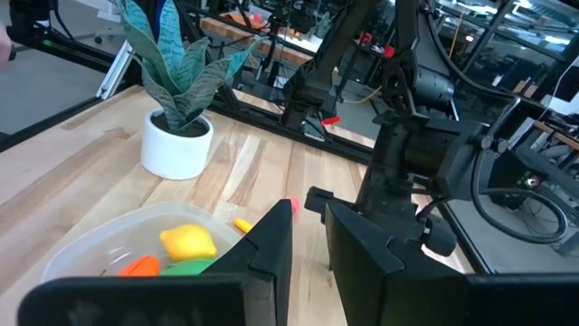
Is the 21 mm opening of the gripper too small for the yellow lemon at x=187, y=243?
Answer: yes
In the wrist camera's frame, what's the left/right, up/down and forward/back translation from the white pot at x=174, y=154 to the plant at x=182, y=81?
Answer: 23 mm to the right, 93 mm up, 34 mm back
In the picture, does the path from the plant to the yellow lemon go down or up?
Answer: down
